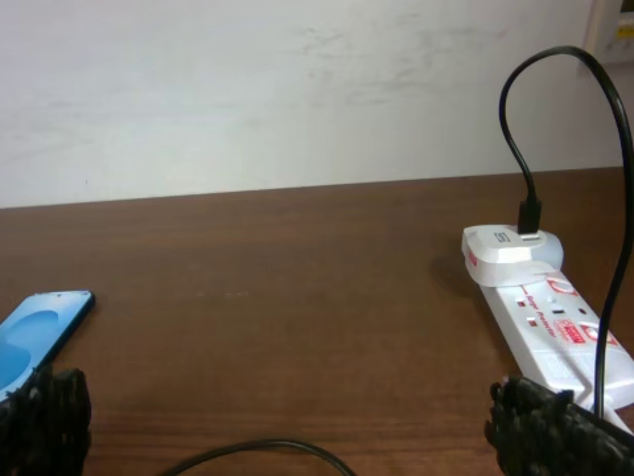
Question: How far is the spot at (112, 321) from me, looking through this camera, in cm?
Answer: around 39.0 centimetres

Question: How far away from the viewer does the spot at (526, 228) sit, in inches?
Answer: around 14.2 inches

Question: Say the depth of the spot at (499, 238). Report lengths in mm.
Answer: around 359 millimetres

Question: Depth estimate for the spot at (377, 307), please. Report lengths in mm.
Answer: around 385 millimetres

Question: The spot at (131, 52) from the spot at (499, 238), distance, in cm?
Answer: around 49.6 centimetres

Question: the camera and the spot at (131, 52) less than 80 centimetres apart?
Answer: yes

